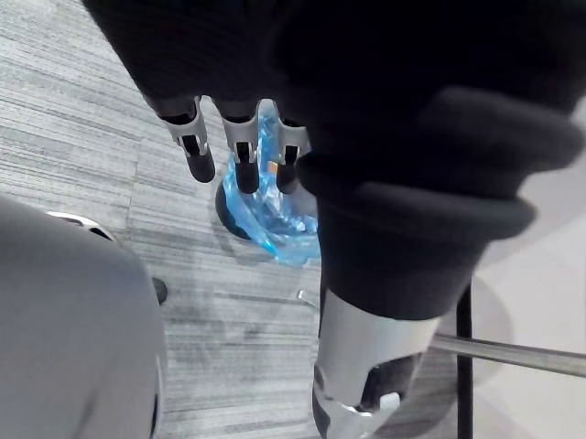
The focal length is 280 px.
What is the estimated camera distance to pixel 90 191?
490mm

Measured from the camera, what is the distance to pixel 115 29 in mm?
62

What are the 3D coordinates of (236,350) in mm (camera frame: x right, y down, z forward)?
(-137, 265, 591)

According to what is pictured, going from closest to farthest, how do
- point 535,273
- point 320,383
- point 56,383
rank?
point 320,383 → point 56,383 → point 535,273

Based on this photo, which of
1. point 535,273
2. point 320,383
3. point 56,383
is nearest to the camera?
point 320,383

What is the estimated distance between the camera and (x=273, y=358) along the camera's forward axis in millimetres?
632

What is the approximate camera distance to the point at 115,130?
1.707 feet

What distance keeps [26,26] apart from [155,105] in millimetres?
641

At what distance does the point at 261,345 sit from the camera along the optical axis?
2.039 ft

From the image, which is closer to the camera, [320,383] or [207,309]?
[320,383]

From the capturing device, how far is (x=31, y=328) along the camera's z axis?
5.26 inches

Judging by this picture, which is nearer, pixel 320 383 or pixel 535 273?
pixel 320 383

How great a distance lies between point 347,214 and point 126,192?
0.570 m

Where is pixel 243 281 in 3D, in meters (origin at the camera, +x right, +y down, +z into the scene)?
(-0.129, 0.121, 0.616)

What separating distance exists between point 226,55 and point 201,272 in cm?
55.9

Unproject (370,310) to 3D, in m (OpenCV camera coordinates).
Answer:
(0.018, 0.021, 0.070)

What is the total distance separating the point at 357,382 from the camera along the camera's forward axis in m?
0.081

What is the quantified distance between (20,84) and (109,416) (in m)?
0.579

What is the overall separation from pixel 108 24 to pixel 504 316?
1.154 m

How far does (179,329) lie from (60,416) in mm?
427

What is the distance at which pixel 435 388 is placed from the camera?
0.887 meters

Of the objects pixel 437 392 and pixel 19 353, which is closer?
pixel 19 353

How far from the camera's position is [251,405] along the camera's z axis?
0.594 metres
